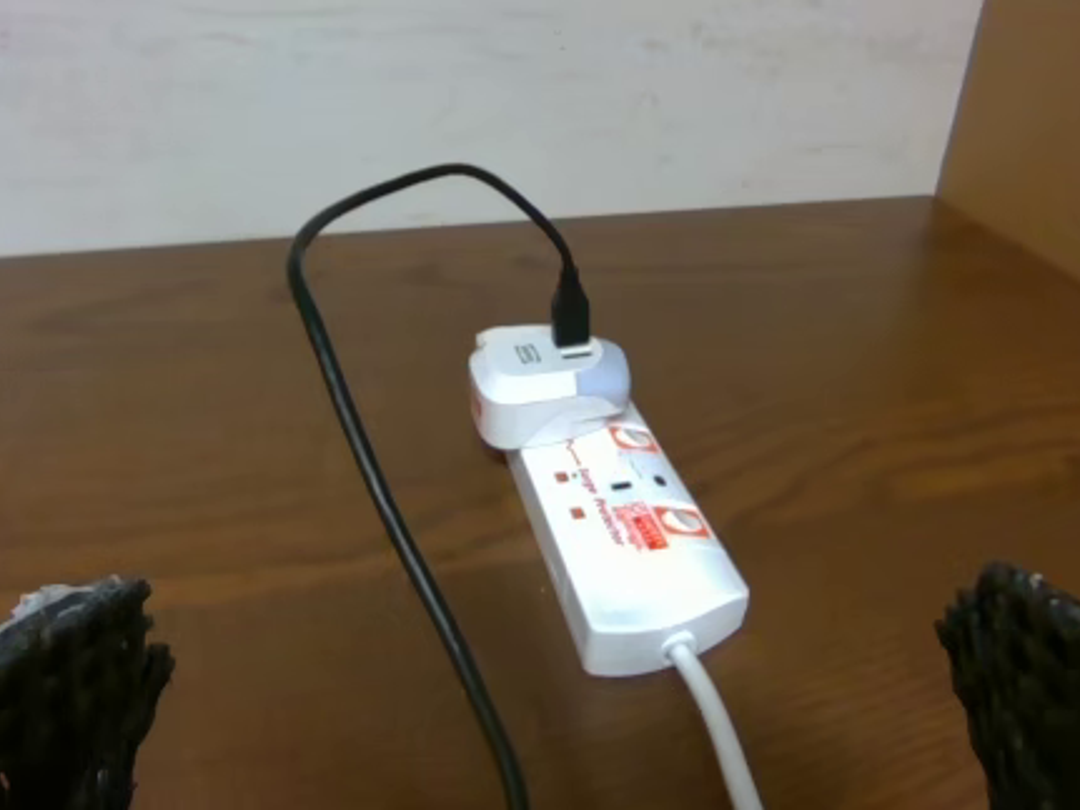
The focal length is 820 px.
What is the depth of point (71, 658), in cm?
7.8
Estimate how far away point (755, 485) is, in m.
0.376
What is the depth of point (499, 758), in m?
0.255
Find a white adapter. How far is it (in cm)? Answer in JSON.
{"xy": [545, 387], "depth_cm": 34.9}
